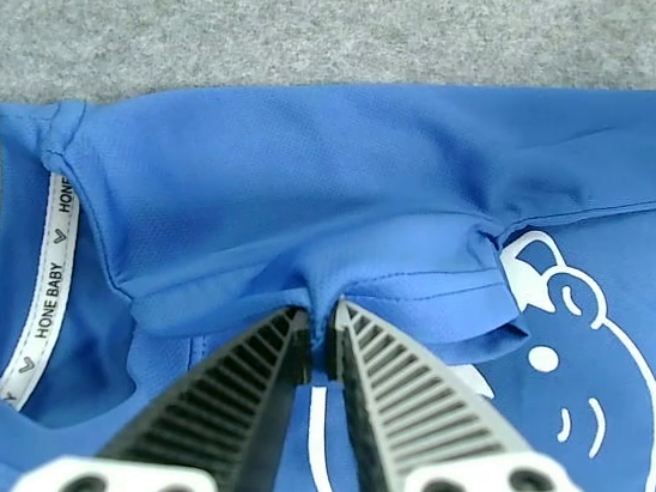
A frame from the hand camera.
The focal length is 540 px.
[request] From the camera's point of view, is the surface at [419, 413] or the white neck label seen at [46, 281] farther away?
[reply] white neck label seen at [46, 281]
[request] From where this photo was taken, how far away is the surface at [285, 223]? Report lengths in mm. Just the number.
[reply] 179
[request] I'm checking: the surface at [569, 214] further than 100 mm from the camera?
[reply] yes
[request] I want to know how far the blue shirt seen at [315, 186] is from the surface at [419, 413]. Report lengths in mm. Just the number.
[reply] 104
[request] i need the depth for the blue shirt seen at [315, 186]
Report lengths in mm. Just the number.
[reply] 183
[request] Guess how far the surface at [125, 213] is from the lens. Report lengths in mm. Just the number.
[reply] 170
